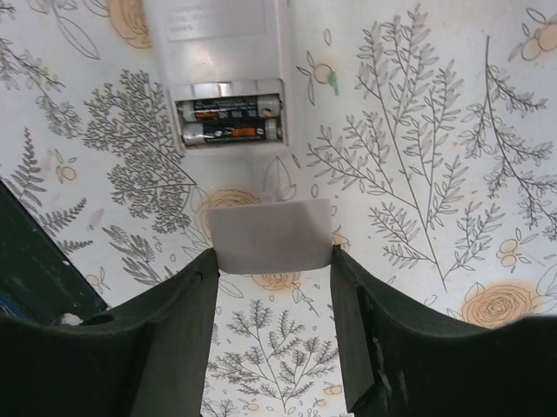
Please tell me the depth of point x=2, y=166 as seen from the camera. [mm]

I'd estimate 179 millimeters.

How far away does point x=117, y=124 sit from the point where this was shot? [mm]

Somewhere near 165 millimeters.

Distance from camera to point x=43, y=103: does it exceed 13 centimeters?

Yes

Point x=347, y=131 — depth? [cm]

Around 16.2 centimeters.

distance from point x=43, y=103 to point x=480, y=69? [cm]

About 20.0 centimeters apart.

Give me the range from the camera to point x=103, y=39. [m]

Roughly 0.147 meters.

